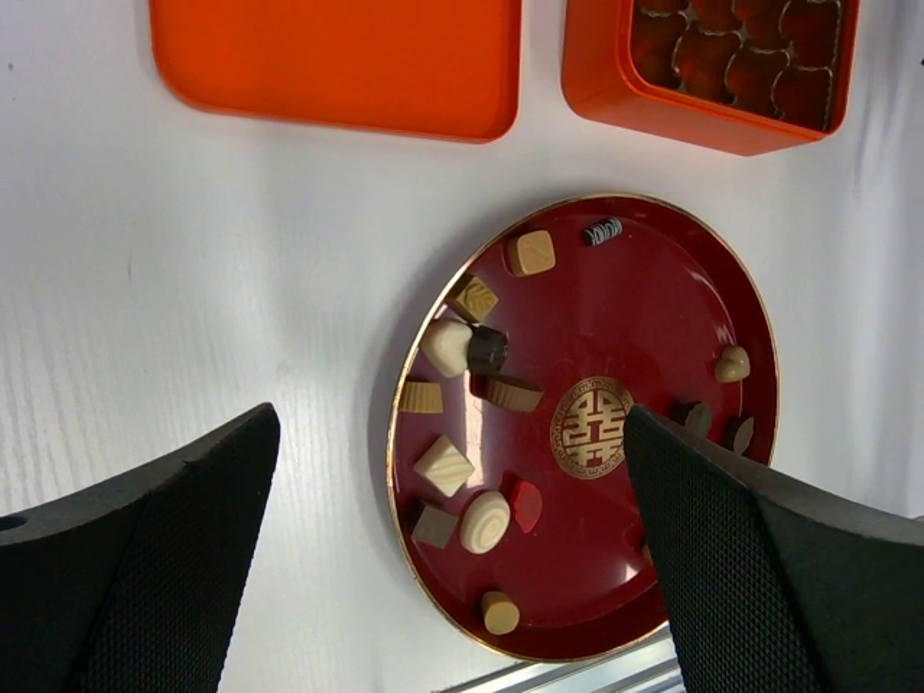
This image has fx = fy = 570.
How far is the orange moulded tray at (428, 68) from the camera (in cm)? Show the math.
Actual size ≈ 18.8 cm
Edges: (159, 70), (519, 70)
Size in pixels = 519 − 159 = 360 px
Depth = focal length × actual size ÷ size in pixels = 570 × 18.8 ÷ 360 = 29.8 cm
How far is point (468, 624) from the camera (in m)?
0.336
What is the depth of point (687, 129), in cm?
35.9
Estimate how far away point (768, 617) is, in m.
0.082
